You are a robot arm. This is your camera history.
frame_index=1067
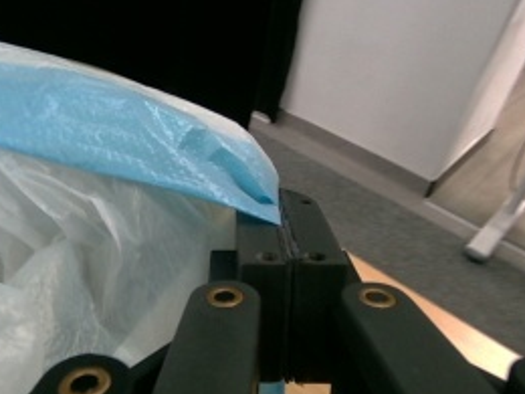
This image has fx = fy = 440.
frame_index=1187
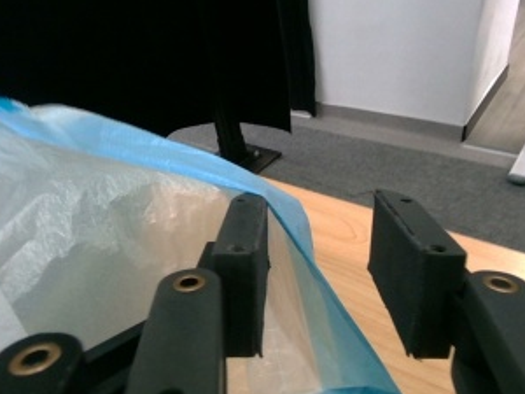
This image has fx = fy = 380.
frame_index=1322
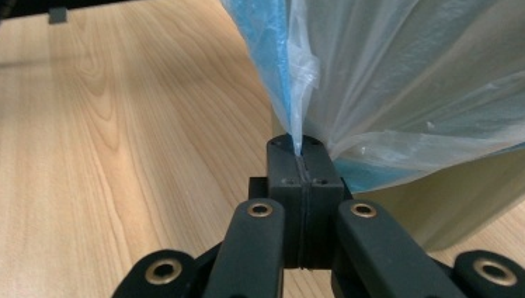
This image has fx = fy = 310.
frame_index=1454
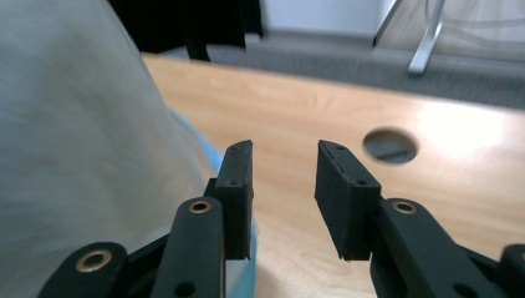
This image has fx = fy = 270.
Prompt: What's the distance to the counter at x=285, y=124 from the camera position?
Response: 31 centimeters

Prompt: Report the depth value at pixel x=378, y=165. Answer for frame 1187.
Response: 154 centimeters

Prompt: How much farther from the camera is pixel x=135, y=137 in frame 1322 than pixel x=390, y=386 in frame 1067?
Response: 19 centimeters

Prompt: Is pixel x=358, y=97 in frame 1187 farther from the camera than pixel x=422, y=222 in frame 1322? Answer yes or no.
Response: yes

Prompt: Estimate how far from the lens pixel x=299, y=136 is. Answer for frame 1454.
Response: 29 centimeters

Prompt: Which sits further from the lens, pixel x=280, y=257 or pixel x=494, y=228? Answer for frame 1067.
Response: pixel x=494, y=228

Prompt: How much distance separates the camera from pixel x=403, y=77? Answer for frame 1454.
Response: 132 centimeters

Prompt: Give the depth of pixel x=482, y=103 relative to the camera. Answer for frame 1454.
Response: 113 centimeters

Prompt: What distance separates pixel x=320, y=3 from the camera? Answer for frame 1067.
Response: 166 centimeters

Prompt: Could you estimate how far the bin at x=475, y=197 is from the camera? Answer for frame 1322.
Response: 14 centimeters

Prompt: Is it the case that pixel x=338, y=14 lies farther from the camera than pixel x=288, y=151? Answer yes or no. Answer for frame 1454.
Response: yes

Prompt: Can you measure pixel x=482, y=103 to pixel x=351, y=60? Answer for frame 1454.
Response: 64 centimeters

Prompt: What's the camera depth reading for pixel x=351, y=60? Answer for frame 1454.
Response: 150 centimeters

